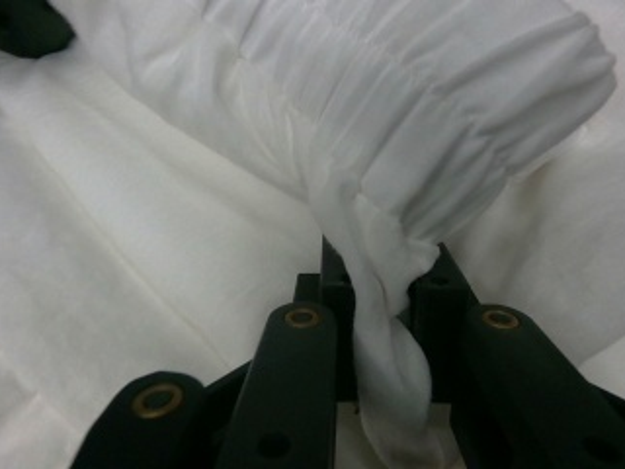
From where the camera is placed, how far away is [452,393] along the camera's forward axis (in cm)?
7.4

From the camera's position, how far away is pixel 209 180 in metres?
0.145

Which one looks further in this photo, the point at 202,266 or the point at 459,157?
the point at 202,266

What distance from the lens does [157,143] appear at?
0.516 ft

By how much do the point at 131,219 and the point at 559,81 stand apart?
12.9 centimetres

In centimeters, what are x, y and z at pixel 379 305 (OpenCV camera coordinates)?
(1.2, 1.3, 7.8)

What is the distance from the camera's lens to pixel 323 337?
0.222 feet

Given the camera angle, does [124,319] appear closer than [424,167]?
No

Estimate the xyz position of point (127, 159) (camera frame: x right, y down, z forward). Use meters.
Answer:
(-0.067, -0.027, 0.157)

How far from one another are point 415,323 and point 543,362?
0.073 ft

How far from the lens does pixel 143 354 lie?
0.119 m

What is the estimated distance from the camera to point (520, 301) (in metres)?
0.124

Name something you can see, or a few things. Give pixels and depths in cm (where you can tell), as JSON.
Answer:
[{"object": "gathered band", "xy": [428, 126]}, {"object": "cloth", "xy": [389, 360], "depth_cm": 7.3}]

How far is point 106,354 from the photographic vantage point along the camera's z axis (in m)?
0.119

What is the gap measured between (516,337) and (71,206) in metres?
0.151

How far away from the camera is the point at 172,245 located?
0.137 metres

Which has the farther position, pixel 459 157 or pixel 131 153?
pixel 131 153
